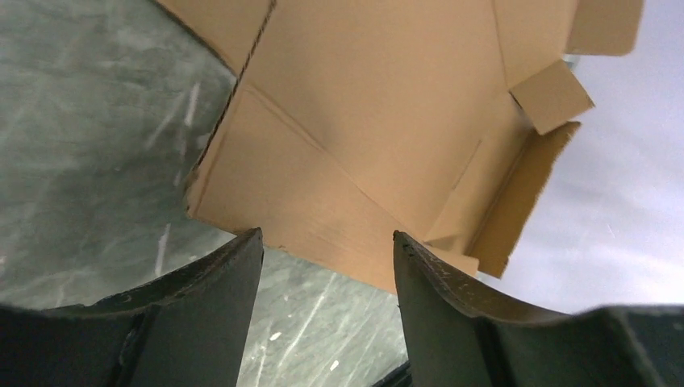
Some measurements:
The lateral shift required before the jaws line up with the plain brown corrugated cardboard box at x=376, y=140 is 1.1 inches to the right.
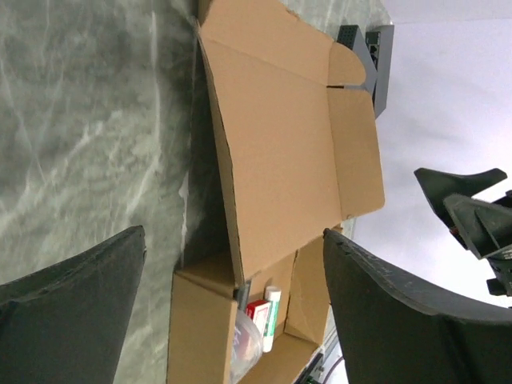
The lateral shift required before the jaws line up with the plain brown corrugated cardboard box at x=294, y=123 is 2.1 inches to the right.
